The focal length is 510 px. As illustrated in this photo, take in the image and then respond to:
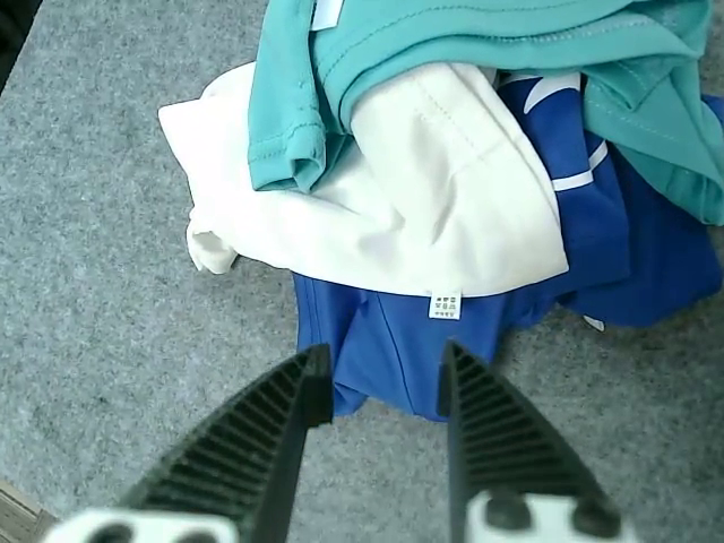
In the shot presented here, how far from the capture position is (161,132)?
1.018 feet

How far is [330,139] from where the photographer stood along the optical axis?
207 mm

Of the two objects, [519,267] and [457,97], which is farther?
[519,267]

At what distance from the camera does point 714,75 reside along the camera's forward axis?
0.252 m

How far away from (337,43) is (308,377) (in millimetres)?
126

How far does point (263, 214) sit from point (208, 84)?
0.398ft

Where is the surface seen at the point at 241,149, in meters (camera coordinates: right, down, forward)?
(-0.054, -0.056, 0.232)

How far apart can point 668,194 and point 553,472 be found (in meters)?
0.194

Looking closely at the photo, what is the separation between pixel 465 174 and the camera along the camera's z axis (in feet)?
0.649

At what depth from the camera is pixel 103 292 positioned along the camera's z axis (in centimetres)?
31.1

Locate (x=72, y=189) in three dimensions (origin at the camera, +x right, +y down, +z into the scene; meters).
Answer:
(-0.179, -0.052, 0.320)

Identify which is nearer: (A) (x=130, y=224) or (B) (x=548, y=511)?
(B) (x=548, y=511)

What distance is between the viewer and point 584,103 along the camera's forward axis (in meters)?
0.208

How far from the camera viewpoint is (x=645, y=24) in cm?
17.4

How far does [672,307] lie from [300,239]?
17.0 centimetres

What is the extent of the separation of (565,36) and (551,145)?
4.0 cm

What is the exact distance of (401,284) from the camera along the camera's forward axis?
230mm

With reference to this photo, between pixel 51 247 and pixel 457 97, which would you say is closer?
pixel 457 97

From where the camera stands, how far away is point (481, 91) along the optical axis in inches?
7.43

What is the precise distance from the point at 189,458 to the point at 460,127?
0.489 ft

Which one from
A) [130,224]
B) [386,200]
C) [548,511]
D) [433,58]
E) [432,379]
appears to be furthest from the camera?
[130,224]

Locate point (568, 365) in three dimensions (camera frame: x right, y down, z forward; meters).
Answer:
(0.105, 0.047, 0.257)

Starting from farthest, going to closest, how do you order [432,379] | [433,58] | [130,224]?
[130,224] > [432,379] > [433,58]
